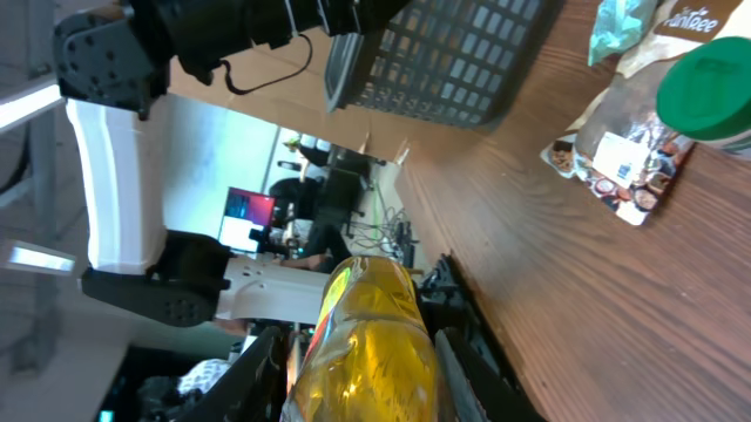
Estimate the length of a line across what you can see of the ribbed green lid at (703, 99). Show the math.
Physical size: about 6.8 cm
Endpoints: (703, 46), (703, 140)
Apparent size = 140 - 46 = 94 px
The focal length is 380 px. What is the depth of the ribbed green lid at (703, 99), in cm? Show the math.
Distance from the camera = focal length * physical size / apparent size = 380 * 6.8 / 94 = 27.5 cm
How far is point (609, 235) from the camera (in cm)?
39.4
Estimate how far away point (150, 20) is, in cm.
27.9
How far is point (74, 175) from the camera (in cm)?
400.0
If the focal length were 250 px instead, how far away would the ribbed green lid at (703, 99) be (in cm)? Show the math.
Distance from the camera = focal length * physical size / apparent size = 250 * 6.8 / 94 = 18.1 cm
